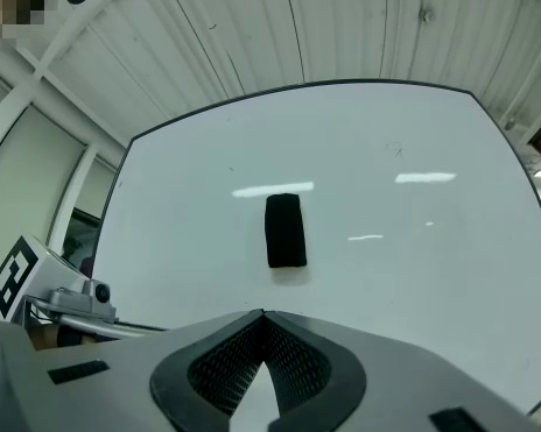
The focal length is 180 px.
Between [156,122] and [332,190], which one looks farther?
[156,122]

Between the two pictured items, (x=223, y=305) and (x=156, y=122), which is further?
(x=156, y=122)

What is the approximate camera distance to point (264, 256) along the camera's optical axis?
25.9 centimetres

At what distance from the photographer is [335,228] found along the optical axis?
255mm

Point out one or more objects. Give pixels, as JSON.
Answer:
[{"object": "eraser", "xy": [285, 231]}]

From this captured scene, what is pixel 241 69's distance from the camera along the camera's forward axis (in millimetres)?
1149

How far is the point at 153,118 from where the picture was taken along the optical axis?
4.524 ft

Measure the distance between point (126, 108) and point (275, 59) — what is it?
4.514ft

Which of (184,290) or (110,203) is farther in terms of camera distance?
(110,203)

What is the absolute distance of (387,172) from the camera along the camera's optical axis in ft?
0.89

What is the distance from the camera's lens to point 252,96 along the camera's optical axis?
432 millimetres

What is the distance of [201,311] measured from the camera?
0.799 ft

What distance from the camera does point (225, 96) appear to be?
134.6 cm

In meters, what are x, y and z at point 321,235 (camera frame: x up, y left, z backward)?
(-0.029, -0.075, -0.255)

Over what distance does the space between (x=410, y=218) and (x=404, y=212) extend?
0.01 m

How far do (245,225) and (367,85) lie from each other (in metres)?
0.48

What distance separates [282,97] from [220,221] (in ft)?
1.17

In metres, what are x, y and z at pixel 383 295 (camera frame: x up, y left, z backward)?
(-0.107, -0.154, -0.205)
